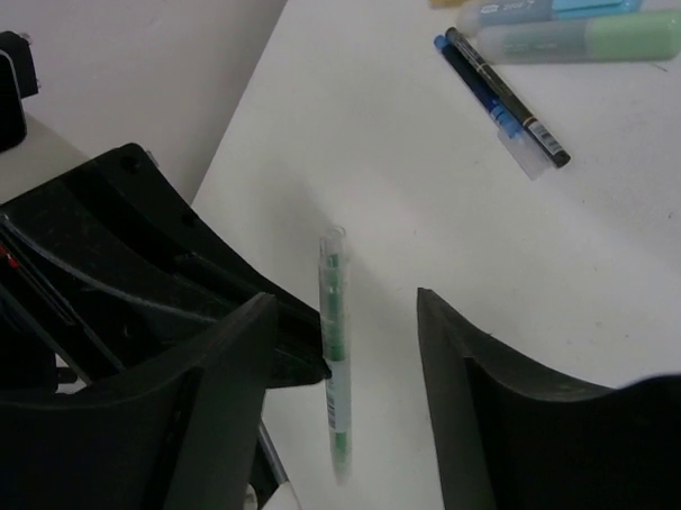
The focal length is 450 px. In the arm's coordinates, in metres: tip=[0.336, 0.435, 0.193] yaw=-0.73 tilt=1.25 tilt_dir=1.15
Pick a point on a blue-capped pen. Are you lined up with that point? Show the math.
Blue-capped pen: at (512, 136)
Where the gripper would land if lowered vertically: (346, 300)
Offset right in the image ≈ 0.000 m
Offset up in the image ≈ 0.119 m
Image right, in the arm's axes = (cos(yaw), sin(yaw)) = (cos(-0.73), sin(-0.73)) = (0.745, -0.667)
Image up, in the arm's axes = (-sin(yaw), cos(yaw)) = (0.667, 0.745)
Move = offset right × image right + offset up × image up = 0.000 × (0.745, -0.667) + 0.119 × (0.667, 0.745) = (0.079, 0.089) m
Goal = tip + move = (0.336, 0.435) + (0.079, 0.089) = (0.415, 0.524) m
Distance to move = √(0.079² + 0.089²) = 0.119 m
Lined up (within 0.02 m)? 0.119 ≥ 0.02, so no
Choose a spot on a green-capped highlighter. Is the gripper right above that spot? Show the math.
Green-capped highlighter: at (653, 35)
Where the gripper would land if lowered vertically: (346, 300)
Offset right in the image ≈ 0.085 m
Offset up in the image ≈ 0.138 m
Image right, in the arm's axes = (cos(yaw), sin(yaw)) = (cos(-0.73), sin(-0.73)) = (0.745, -0.667)
Image up, in the arm's axes = (-sin(yaw), cos(yaw)) = (0.667, 0.745)
Move = offset right × image right + offset up × image up = 0.085 × (0.745, -0.667) + 0.138 × (0.667, 0.745) = (0.155, 0.046) m
Goal = tip + move = (0.336, 0.435) + (0.155, 0.046) = (0.491, 0.481) m
Distance to move = √(0.155² + 0.046²) = 0.162 m
Lined up (within 0.02 m)? 0.162 ≥ 0.02, so no
